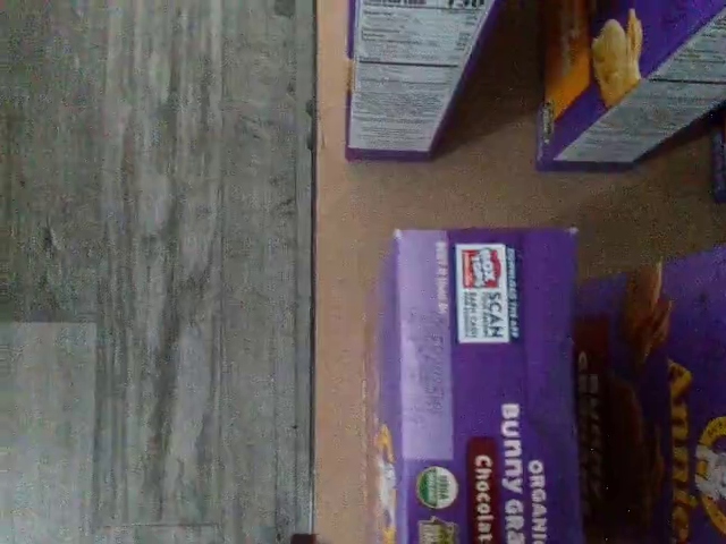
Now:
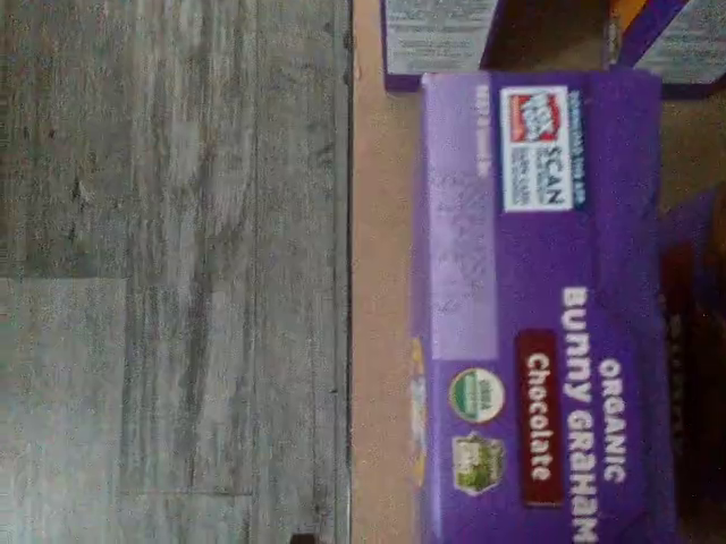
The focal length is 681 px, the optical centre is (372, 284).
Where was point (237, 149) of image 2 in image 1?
[204, 200]
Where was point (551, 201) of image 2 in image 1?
[494, 335]
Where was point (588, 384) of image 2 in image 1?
[520, 479]
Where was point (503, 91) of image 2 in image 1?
[457, 246]
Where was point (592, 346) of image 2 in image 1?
[523, 449]
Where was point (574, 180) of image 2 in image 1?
[510, 319]
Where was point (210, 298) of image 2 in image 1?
[177, 342]
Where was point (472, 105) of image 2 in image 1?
[433, 258]
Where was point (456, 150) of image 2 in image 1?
[421, 292]
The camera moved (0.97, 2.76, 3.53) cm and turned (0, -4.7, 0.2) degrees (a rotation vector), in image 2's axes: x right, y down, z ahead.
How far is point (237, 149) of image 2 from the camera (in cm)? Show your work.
Same point in image 1: (204, 200)
Lens distortion: small
Without the rotation = (204, 200) rotated by (0, 4.7, -0.2) degrees = (262, 202)
Disparity in y = 202 − 149 = 53 px
Pixels from centre = 202 − 284 = -82 px
Depth = (focal length × move down − pixels from centre × move ahead) ÷ disparity = (681 × 2.76 − (-82) × 3.53) ÷ 53 = (1879.56 − (-289.46)) ÷ 53 = 2169.02 ÷ 53 = 40.9 cm
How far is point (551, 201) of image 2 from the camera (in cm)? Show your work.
Same point in image 1: (494, 335)
Lens distortion: small
Without the rotation = (494, 335) rotated by (0, 4.7, -0.2) degrees = (553, 335)
Disparity in y = 335 − 201 = 134 px
Pixels from centre = 335 − 284 = 51 px
Depth = (focal length × move down − pixels from centre × move ahead) ÷ disparity = (681 × 2.76 − 51 × 3.53) ÷ 134 = (1879.56 − 180.03) ÷ 134 = 1699.53 ÷ 134 = 12.7 cm
